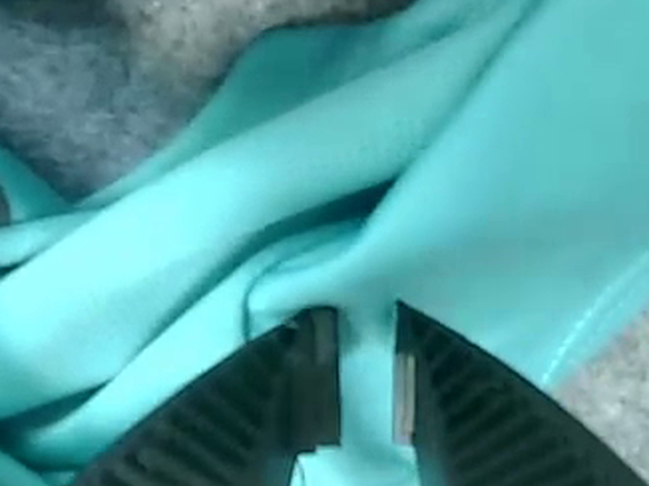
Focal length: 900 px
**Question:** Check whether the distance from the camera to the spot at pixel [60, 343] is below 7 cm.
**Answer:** no

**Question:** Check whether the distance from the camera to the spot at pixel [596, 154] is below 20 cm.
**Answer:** yes

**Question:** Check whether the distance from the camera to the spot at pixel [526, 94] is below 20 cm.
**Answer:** yes

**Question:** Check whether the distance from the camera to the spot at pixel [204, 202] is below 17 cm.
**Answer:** yes

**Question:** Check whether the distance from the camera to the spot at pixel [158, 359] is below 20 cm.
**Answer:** yes

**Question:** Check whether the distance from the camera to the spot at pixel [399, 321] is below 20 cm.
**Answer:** yes

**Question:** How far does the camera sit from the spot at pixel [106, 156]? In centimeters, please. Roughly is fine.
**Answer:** ~15 cm

